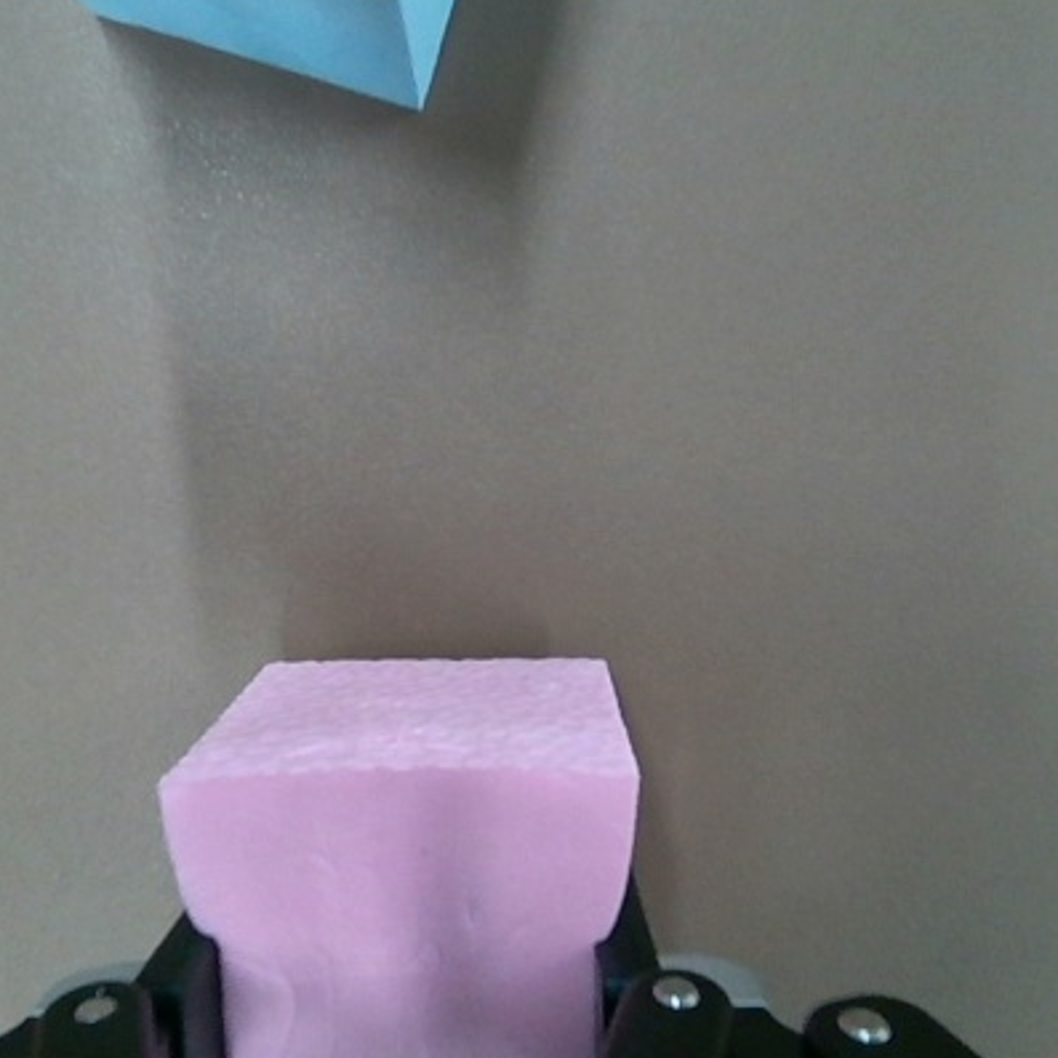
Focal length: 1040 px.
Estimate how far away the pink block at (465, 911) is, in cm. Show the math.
Physical span: about 5.2 cm
Opposite edges: (190, 911), (616, 911)
Span in pixels = 616 - 190 = 426 px
Distance = focal length * physical span / span in pixels = 1040 * 5.2 / 426 = 12.7 cm
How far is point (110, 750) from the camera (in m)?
0.191
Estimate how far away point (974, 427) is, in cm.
18.3
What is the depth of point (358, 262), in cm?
17.9
